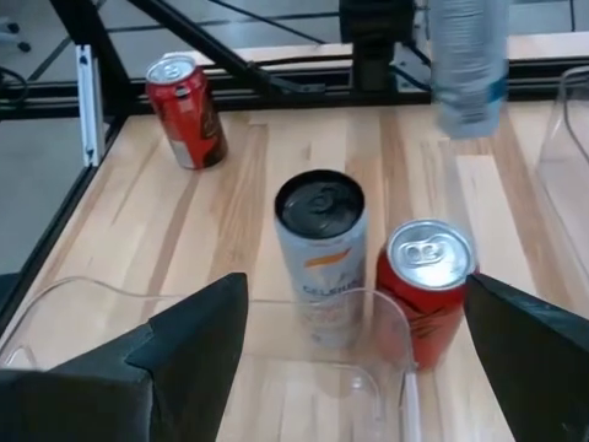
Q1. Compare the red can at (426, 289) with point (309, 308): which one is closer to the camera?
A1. The red can at (426, 289).

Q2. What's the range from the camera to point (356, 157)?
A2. 49.2cm.

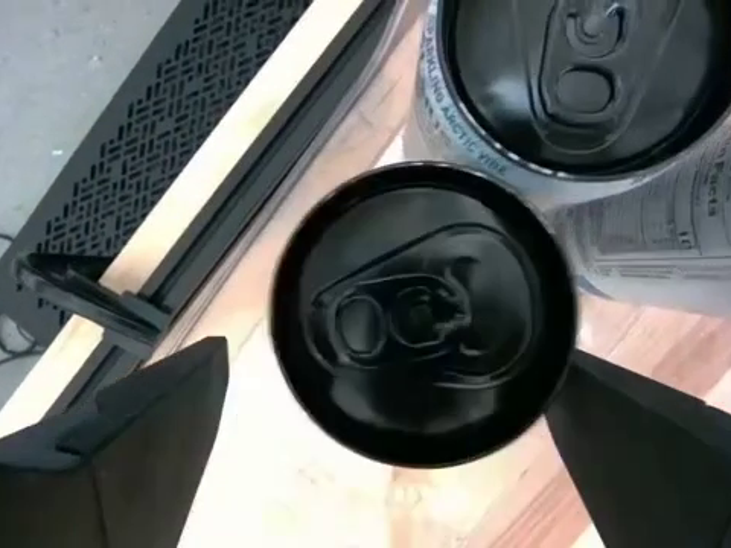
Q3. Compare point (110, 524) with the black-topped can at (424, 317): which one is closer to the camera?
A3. Point (110, 524).

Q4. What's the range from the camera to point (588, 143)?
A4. 8.8cm.

